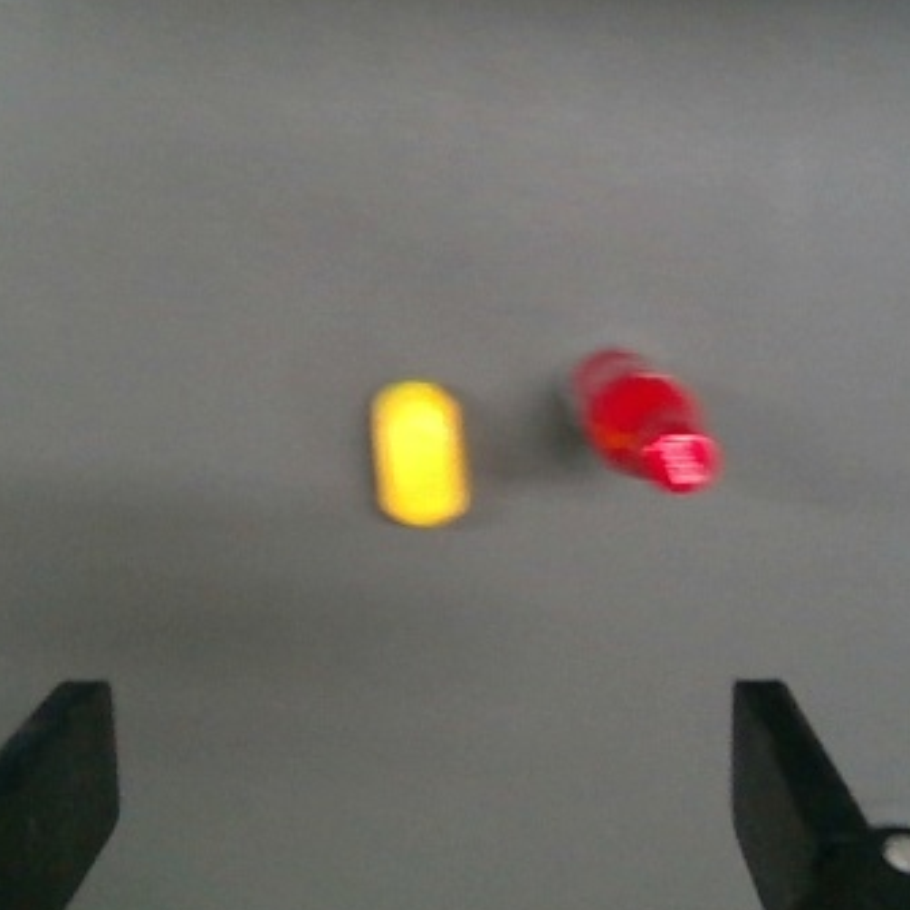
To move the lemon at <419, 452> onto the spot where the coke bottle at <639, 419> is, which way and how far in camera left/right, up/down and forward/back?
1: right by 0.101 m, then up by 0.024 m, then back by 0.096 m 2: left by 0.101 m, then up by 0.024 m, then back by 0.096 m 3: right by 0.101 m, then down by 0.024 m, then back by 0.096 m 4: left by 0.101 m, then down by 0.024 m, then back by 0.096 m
1: right by 0.101 m, then up by 0.024 m, then back by 0.096 m
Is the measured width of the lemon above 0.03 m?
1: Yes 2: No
1: Yes
